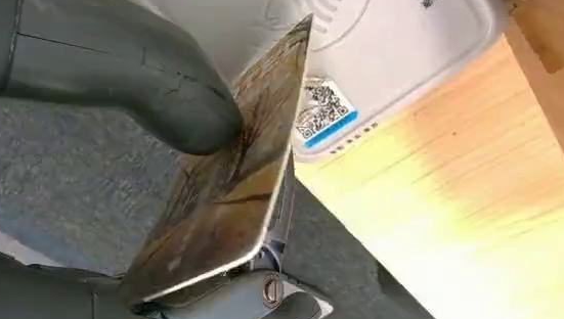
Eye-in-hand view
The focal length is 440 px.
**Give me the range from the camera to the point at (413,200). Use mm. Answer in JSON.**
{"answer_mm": 224}

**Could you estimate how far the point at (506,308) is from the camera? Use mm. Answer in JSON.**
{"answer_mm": 279}

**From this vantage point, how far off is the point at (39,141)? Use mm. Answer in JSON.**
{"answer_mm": 1017}

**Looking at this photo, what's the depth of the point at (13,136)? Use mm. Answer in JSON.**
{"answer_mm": 1001}

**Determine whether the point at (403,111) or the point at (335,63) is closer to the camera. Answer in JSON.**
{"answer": "point at (335,63)"}

